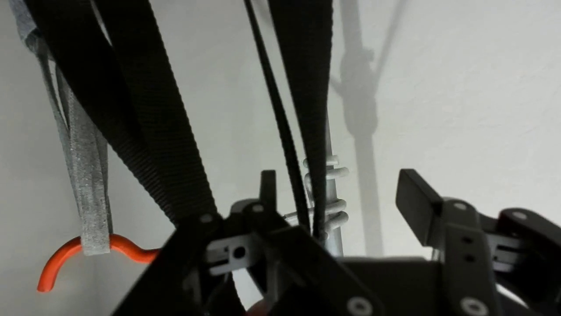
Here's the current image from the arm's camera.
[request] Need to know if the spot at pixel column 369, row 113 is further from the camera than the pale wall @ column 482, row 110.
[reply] Yes.
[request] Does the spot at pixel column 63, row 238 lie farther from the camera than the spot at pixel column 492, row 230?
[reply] Yes.
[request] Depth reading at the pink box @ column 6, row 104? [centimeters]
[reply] Not in frame.
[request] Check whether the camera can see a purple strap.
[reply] No.
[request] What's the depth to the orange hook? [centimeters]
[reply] 33.5 centimetres.
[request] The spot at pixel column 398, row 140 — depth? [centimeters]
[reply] 49.7 centimetres.
